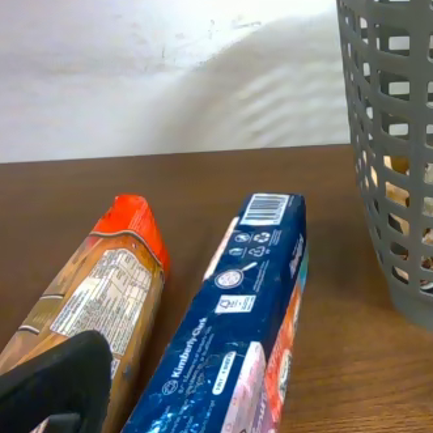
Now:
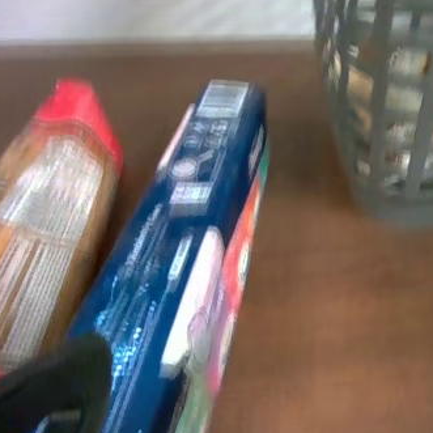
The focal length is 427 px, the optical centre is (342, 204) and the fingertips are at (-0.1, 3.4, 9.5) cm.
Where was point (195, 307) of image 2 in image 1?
[237, 426]
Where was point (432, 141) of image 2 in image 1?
out of view
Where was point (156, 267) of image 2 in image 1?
[199, 385]
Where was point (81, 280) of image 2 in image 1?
[125, 396]
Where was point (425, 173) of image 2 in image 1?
out of view
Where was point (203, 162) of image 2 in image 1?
[246, 274]
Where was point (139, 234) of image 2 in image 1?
[183, 350]
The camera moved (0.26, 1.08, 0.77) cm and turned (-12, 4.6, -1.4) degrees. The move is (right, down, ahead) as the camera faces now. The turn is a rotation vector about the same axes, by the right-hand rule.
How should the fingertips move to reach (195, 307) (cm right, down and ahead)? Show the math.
In image 1: (237, 426)
Lens distortion: small, but there's too little parallax to triangulate reliably
Depth by eye ≈ 20.0 cm
Right of the camera = (x - centre x) · depth / focal length = (195 - 342) · 20.0 / 427 = -6.9 cm
Down from the camera = (y - centre y) · depth / focal length = (307 - 204) · 20.0 / 427 = 4.8 cm
From the fingertips = (right, down, depth) - fingertips = (-6.9, 4.8, 20.0) - (-0.1, 3.4, 9.5) = (-6.8, 1.4, 10.5) cm
Between the fingers? no
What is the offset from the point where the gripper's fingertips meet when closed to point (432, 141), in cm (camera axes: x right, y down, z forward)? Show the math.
In image 1: out of view, so can't triangulate
Depth by eye ≈ 26.1 cm
Right of the camera = (x - centre x) · depth / focal length = (432 - 342) · 26.1 / 427 = 5.5 cm
Down from the camera = (y - centre y) · depth / focal length = (141 - 204) · 26.1 / 427 = -3.9 cm
From the fingertips = (right, down, depth) - fingertips = (5.5, -3.9, 26.1) - (-0.1, 3.4, 9.5) = (5.6, -7.3, 16.6) cm
Between the fingers? no
